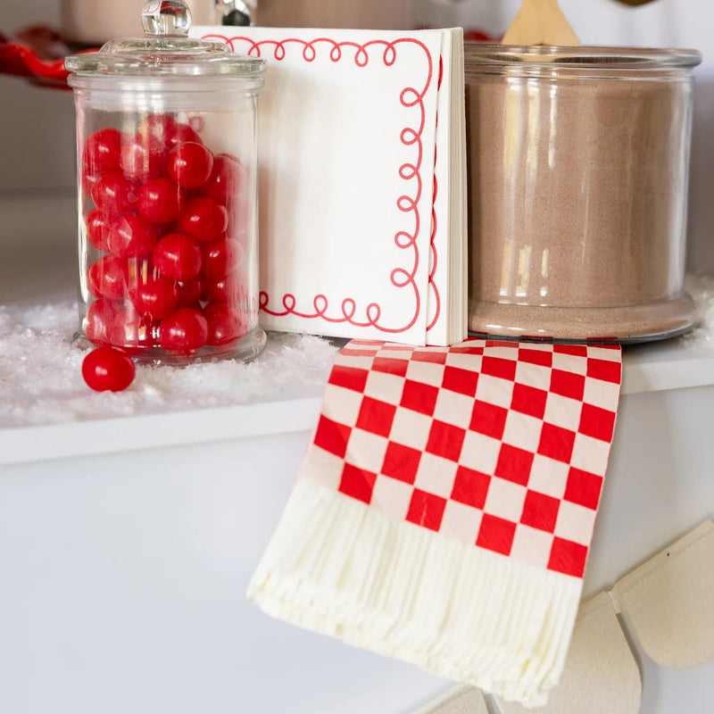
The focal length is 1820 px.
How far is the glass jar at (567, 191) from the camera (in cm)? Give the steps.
Edge pixels: (581, 47), (581, 339)
Real size ~ 12.1 cm
Size in pixels = 339 - 47 = 292 px
Distance = focal length * real size / size in pixels = 1820 * 12.1 / 292 = 75.4 cm
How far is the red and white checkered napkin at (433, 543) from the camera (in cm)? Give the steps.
Edge pixels: (611, 344), (489, 693)
Real size ~ 14.1 cm
Size in pixels = sqrt((611 - 489)**2 + (693 - 344)**2) = 370 px
Distance = focal length * real size / size in pixels = 1820 * 14.1 / 370 = 69.4 cm
